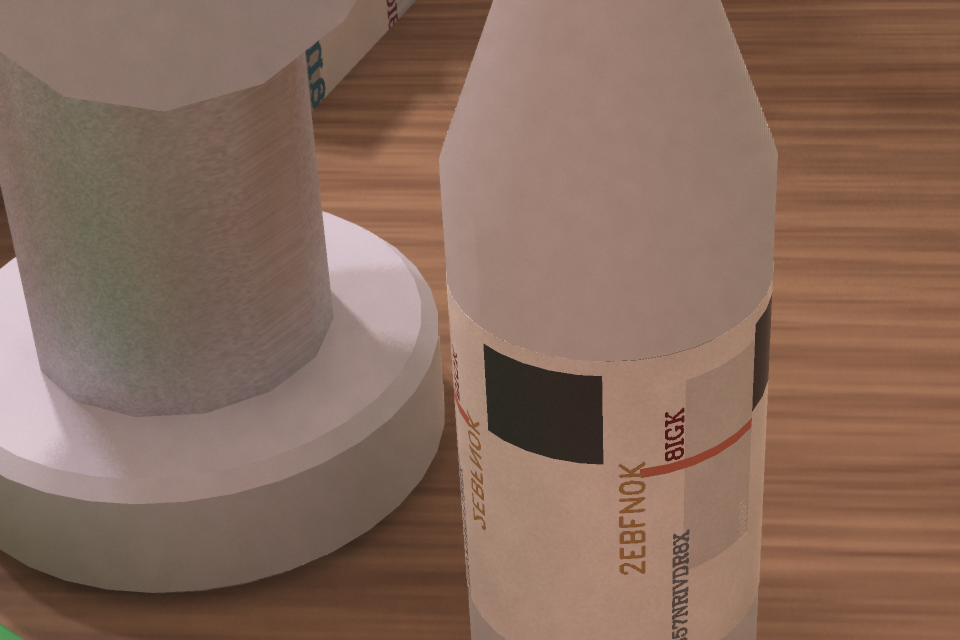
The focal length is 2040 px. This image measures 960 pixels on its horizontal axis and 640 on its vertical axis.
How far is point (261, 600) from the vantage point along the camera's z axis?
0.473 meters

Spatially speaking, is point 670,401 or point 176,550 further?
point 176,550

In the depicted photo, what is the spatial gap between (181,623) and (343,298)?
3.64 inches

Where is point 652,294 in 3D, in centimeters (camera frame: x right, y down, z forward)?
(2.9, -0.4, 34.3)

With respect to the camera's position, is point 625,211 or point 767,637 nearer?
point 625,211

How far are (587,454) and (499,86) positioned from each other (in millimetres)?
69

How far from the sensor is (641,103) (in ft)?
1.085

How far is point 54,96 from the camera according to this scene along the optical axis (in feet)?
1.402

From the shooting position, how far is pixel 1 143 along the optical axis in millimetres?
449

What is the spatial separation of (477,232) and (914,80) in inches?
13.53

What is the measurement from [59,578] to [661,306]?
0.655 ft

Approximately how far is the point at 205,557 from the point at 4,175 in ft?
0.320

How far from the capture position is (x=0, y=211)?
61.7 centimetres

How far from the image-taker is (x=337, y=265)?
522mm

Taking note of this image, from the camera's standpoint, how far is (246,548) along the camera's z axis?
1.531 ft

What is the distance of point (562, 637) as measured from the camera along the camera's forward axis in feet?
1.285

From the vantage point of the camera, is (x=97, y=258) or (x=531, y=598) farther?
(x=97, y=258)

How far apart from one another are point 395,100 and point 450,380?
152mm

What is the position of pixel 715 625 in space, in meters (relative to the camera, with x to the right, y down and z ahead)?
(0.046, 0.059, 0.396)

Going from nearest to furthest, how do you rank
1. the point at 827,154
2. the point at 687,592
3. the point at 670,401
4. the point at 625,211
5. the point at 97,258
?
1. the point at 625,211
2. the point at 670,401
3. the point at 687,592
4. the point at 97,258
5. the point at 827,154

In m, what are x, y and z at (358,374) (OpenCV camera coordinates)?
(-0.029, 0.013, 0.484)

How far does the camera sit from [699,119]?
1.101 feet

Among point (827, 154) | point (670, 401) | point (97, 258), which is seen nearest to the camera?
point (670, 401)
